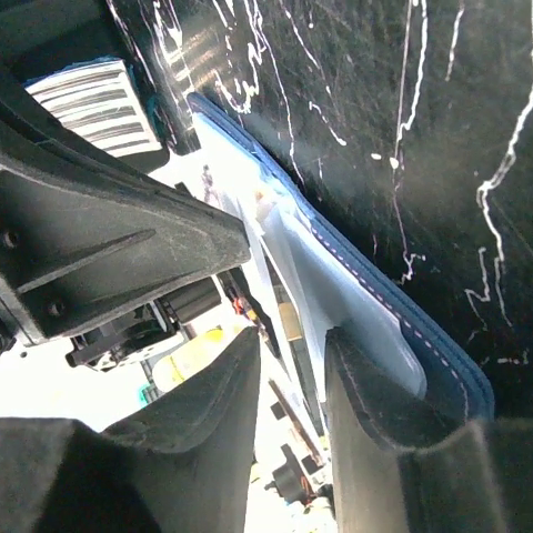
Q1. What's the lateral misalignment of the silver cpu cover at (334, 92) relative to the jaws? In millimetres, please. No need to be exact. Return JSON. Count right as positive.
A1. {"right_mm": null}

Q2. So is the navy cover at (431, 333) left of the fingers, or right of them? Return JSON.
A2. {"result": "right"}

